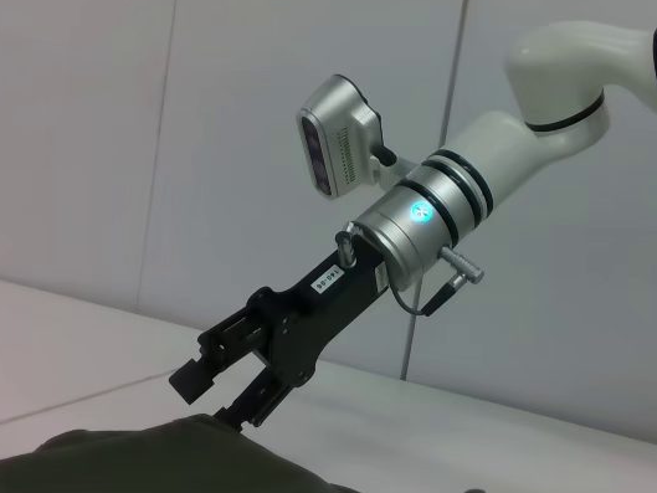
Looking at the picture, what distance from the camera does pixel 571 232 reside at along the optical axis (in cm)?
79.9

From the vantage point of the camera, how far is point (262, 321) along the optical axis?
0.49 m

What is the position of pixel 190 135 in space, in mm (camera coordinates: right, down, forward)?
(-176, -142, 973)

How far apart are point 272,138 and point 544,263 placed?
1.176ft

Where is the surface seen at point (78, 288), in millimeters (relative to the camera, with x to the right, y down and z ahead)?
(-340, 58, 1044)

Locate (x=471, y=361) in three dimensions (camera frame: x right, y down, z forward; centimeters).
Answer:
(16.0, 13.0, 84.5)

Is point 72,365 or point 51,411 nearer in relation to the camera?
point 51,411

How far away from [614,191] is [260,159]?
1.360 feet

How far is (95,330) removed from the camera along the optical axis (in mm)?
883

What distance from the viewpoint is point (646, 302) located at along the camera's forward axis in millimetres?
773

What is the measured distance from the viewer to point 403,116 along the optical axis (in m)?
0.87

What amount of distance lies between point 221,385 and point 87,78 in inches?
19.75

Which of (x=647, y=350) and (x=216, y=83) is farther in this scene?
(x=216, y=83)

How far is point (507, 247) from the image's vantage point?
0.83 metres

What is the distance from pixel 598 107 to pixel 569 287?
1.082 feet

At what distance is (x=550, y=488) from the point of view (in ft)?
1.94

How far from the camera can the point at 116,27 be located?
100.3cm

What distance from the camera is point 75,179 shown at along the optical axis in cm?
103.6

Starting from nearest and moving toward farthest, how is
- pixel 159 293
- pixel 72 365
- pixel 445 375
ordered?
pixel 72 365
pixel 445 375
pixel 159 293

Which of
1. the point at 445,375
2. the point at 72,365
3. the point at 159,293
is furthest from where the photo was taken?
the point at 159,293

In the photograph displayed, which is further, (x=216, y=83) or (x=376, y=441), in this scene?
(x=216, y=83)

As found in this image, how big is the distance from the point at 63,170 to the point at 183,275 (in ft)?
0.74

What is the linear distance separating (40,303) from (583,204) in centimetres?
67.0
